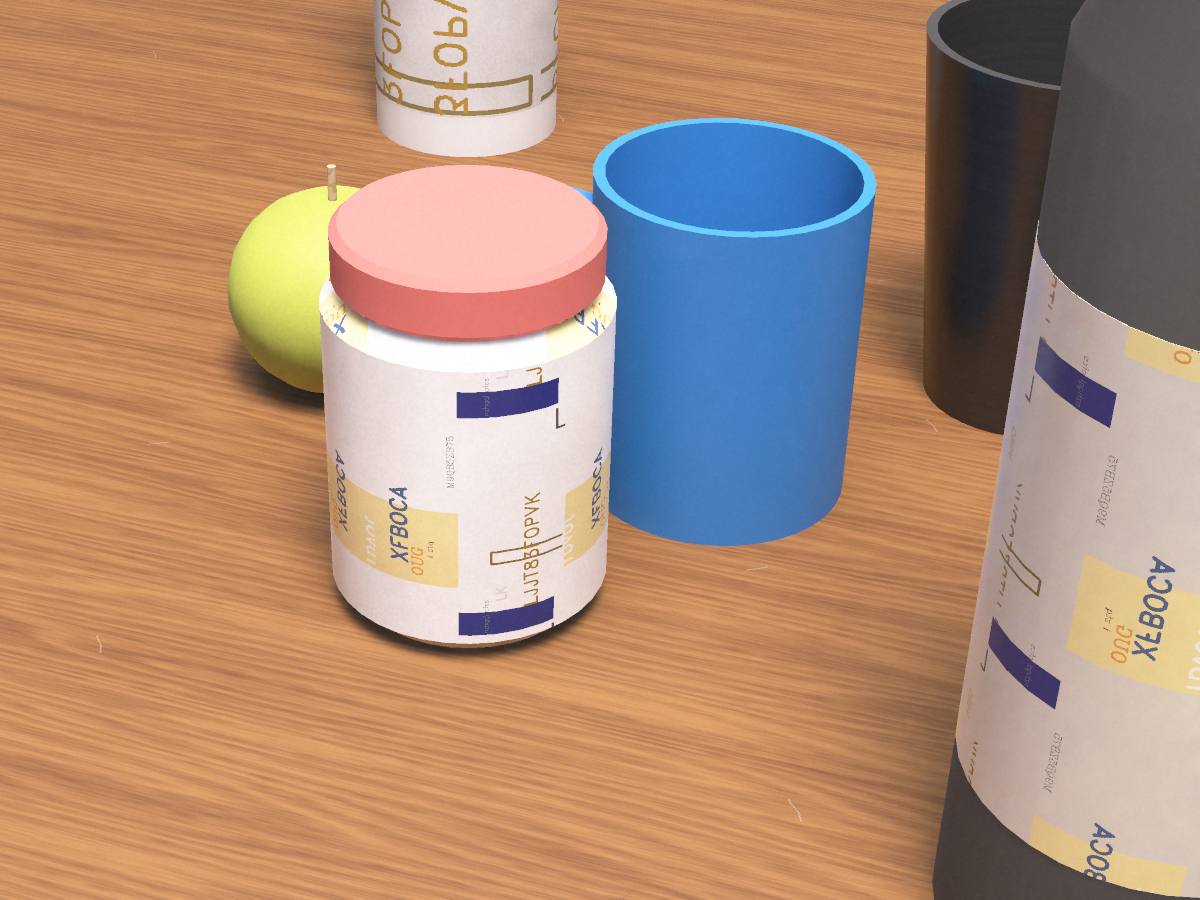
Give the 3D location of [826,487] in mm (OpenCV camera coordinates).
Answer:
(60, 10, 530)

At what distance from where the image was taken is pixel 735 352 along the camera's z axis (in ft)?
1.615

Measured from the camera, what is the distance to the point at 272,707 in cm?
46.3

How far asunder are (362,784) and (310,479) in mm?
124

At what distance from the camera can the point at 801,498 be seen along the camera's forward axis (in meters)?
0.523

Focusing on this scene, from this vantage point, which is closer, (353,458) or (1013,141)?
(353,458)

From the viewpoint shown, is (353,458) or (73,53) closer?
(353,458)

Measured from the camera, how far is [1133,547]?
332 mm

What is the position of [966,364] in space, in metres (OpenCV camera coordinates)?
(0.103, -0.024, 0.567)

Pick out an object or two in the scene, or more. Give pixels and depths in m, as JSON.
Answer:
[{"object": "jar", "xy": [468, 402], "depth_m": 0.440}]

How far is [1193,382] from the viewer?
0.312 meters

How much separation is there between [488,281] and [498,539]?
0.065 meters

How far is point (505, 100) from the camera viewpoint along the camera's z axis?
71.7 cm

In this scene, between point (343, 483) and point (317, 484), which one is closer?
point (343, 483)

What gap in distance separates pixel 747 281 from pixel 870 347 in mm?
142

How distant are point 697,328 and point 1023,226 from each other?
0.335 feet

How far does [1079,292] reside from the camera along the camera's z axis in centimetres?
32.3

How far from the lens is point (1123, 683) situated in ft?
1.131
